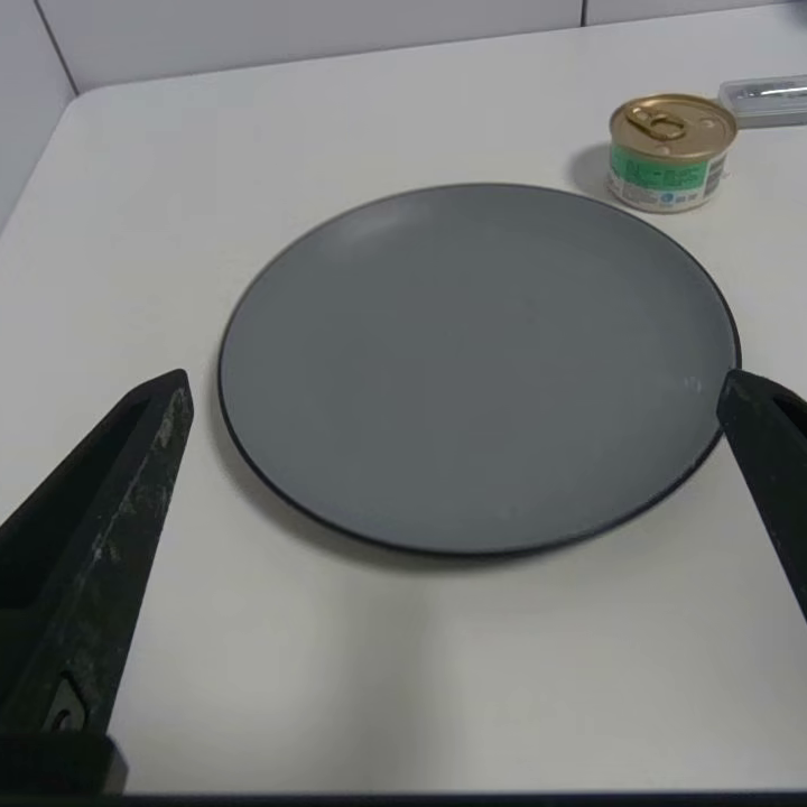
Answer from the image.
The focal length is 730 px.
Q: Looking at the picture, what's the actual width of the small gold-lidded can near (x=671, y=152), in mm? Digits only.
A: 57
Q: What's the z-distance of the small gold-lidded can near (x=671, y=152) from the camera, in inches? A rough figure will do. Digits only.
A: 14
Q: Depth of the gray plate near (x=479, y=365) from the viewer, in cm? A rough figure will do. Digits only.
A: 33
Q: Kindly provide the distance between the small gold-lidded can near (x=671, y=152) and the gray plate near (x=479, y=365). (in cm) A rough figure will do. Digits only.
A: 16
